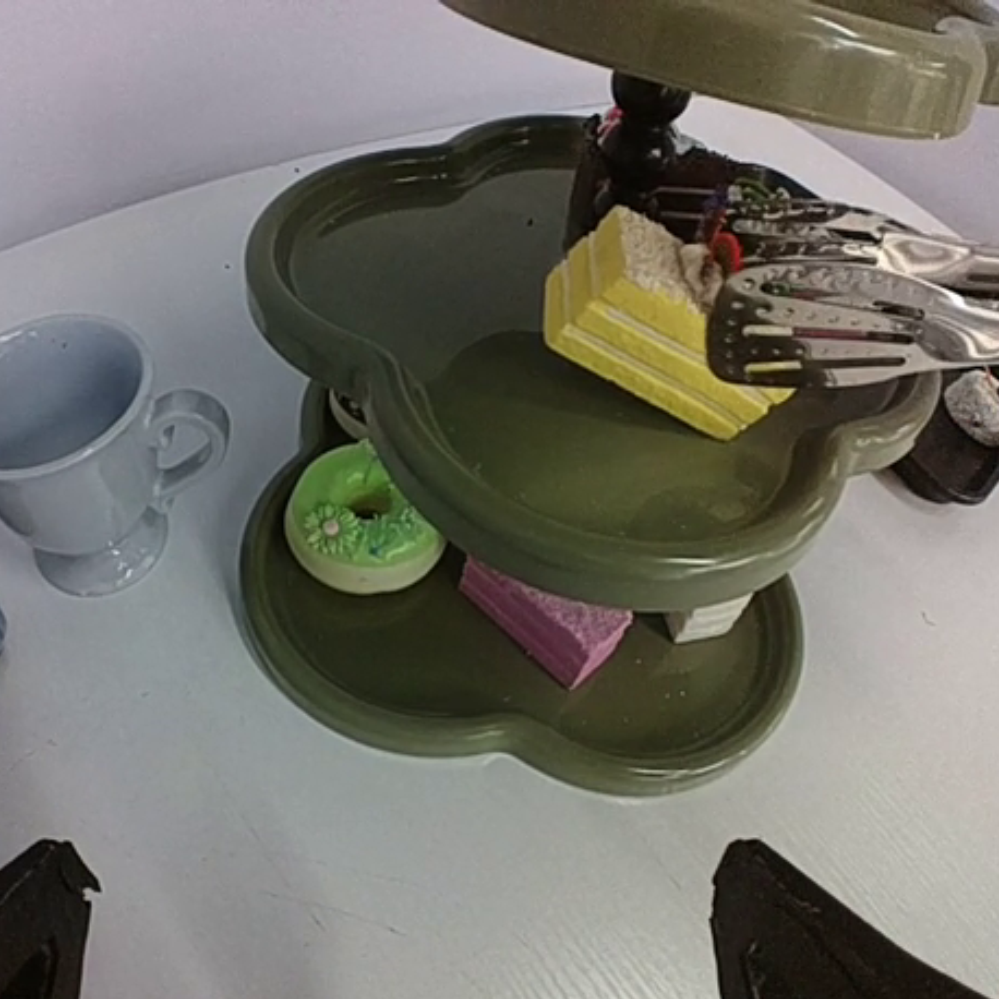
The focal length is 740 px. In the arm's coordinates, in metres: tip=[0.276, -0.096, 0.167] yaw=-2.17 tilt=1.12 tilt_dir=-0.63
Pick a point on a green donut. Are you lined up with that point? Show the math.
Green donut: at (354, 533)
Where the gripper would land if lowered vertically: (372, 967)
Offset right in the image ≈ -0.011 m
Offset up in the image ≈ 0.160 m
Image right, in the arm's axes = (cos(yaw), sin(yaw)) = (cos(-2.17), sin(-2.17)) = (-0.564, -0.826)
Image up, in the arm's axes = (-sin(yaw), cos(yaw)) = (0.826, -0.564)
Move = offset right × image right + offset up × image up = -0.011 × (-0.564, -0.826) + 0.160 × (0.826, -0.564) = (0.138, -0.081) m
Goal = tip + move = (0.276, -0.096) + (0.138, -0.081) = (0.414, -0.177) m
Length of the move = √(0.138² + (-0.081)²) = 0.160 m
Lined up (within 0.02 m)? 0.160 ≥ 0.02, so no
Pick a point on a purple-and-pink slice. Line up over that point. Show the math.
Purple-and-pink slice: at (563, 633)
Where the gripper would land if lowered vertically: (372, 967)
Offset right in the image ≈ 0.068 m
Offset up in the image ≈ 0.118 m
Image right, in the arm's axes = (cos(yaw), sin(yaw)) = (cos(-2.17), sin(-2.17)) = (-0.564, -0.826)
Image up, in the arm's axes = (-sin(yaw), cos(yaw)) = (0.826, -0.564)
Move = offset right × image right + offset up × image up = 0.068 × (-0.564, -0.826) + 0.118 × (0.826, -0.564) = (0.059, -0.123) m
Goal = tip + move = (0.276, -0.096) + (0.059, -0.123) = (0.335, -0.219) m
Length of the move = √(0.059² + (-0.123)²) = 0.136 m
Lined up before moving (within 0.02 m)? 0.136 ≥ 0.02, so no
